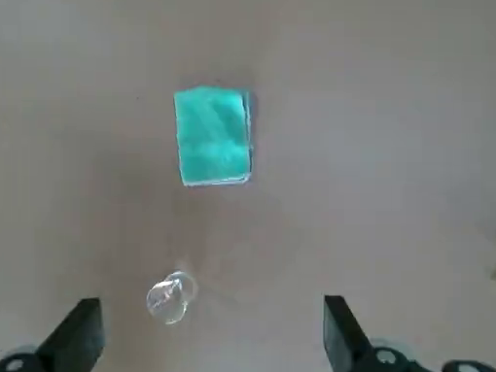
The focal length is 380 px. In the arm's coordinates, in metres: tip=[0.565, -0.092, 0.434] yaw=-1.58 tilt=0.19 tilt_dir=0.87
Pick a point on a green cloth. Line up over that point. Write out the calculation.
Green cloth: at (213, 136)
Where the gripper would land: (272, 202)
Error right in the picture ≈ -0.088 m
Error up in the picture ≈ 0.103 m
Picture right, in the arm's axes = (cos(yaw), sin(yaw)) = (cos(-1.58), sin(-1.58)) = (-0.009, -1.000)
Picture up, in the arm's axes = (-sin(yaw), cos(yaw)) = (1.000, -0.009)
Move = error right × picture right + error up × picture up = -0.088 × (-0.009, -1.000) + 0.103 × (1.000, -0.009) = (0.104, 0.087) m
Goal = tip + move = (0.565, -0.092) + (0.104, 0.087) = (0.669, -0.005) m
Distance to move = √(0.104² + 0.087²) = 0.136 m
Lined up already (within 0.02 m)? 0.136 ≥ 0.02, so no
